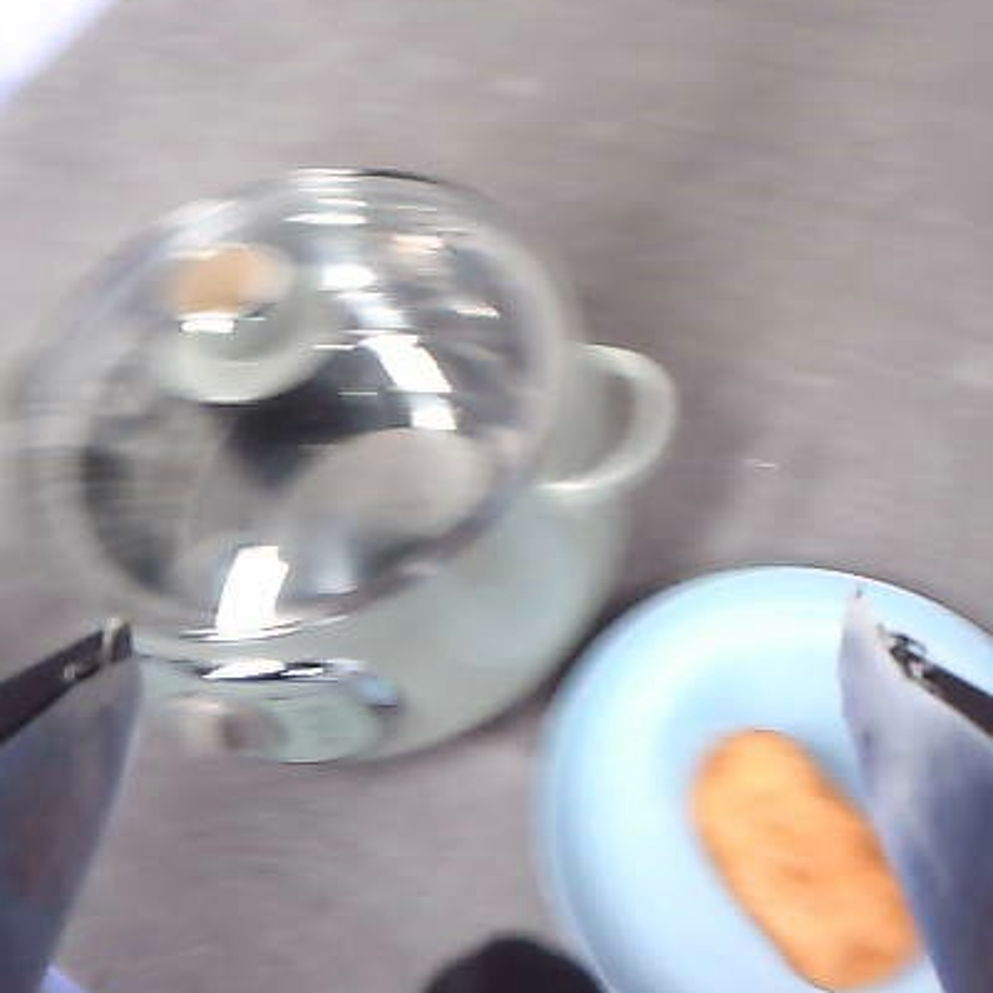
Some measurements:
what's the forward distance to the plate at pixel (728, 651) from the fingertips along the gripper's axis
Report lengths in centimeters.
Close to 29.4 cm.
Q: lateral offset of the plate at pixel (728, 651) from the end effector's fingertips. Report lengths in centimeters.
Just about 9.9 cm right.
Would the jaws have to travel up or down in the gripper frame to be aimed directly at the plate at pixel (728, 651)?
Move the gripper down.
